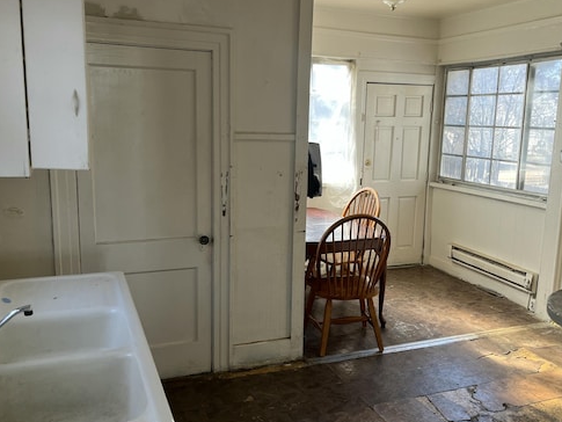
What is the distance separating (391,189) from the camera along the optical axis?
5.47 m

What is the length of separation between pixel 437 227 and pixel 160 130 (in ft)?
11.6

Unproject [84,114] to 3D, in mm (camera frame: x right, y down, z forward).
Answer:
(-740, -364, 2047)

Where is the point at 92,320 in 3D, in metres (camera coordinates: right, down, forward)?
(-0.69, 0.40, 1.97)

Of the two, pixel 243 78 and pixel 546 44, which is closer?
pixel 243 78

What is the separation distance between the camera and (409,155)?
216 inches

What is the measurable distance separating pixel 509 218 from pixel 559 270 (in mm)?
704

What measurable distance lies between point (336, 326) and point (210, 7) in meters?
2.43

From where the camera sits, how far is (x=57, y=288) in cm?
224

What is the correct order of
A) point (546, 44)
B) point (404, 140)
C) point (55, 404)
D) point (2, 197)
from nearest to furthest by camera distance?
point (55, 404)
point (2, 197)
point (546, 44)
point (404, 140)

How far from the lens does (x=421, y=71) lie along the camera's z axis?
537cm

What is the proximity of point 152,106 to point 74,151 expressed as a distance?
0.91 m

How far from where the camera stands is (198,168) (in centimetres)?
301

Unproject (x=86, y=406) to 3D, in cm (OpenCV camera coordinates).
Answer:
(-57, 58, 160)

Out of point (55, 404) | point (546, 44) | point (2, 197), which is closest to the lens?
point (55, 404)

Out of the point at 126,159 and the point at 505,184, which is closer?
the point at 126,159

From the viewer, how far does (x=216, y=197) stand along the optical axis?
10.0ft

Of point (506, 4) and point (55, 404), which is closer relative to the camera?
point (55, 404)

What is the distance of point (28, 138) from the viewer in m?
1.99

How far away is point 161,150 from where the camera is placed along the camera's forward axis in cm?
293

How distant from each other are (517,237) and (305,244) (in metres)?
2.23

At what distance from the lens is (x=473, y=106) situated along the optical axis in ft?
16.6

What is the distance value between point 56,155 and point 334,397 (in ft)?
6.29
